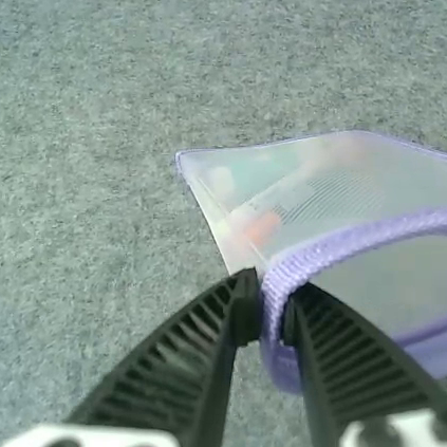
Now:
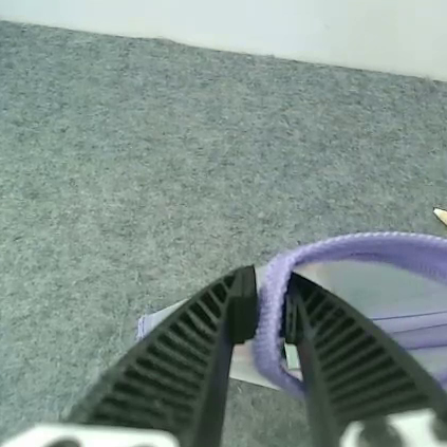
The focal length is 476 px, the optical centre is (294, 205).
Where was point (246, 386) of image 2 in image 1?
hidden
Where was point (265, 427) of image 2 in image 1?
hidden
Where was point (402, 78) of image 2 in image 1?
out of view
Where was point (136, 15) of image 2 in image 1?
out of view
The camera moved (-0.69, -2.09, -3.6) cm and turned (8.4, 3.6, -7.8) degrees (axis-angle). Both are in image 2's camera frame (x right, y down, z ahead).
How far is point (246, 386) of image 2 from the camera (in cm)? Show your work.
Match in image 1: hidden, so can't triangulate
Depth ~ 28.2 cm
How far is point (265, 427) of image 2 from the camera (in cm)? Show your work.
Match in image 1: hidden, so can't triangulate
Depth ~ 27.6 cm
